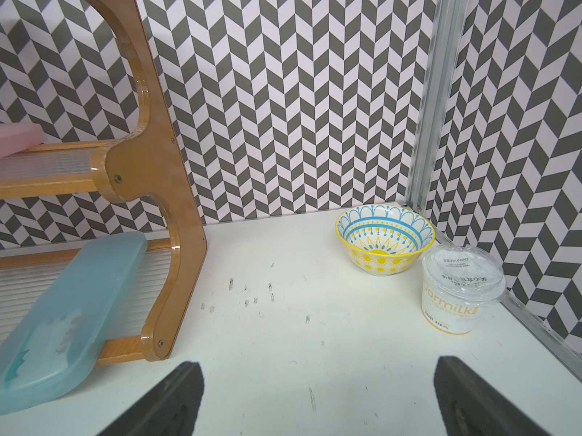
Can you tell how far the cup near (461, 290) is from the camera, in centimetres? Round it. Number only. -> 22
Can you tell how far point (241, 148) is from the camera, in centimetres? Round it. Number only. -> 45
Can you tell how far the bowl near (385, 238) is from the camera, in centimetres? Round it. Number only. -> 36
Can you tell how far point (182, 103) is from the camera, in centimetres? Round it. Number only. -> 40
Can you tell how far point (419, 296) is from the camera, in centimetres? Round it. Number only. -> 29
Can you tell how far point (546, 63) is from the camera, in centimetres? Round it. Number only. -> 27
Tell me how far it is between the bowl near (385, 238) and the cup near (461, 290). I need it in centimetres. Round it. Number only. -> 15
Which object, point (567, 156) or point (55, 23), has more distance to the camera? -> point (55, 23)
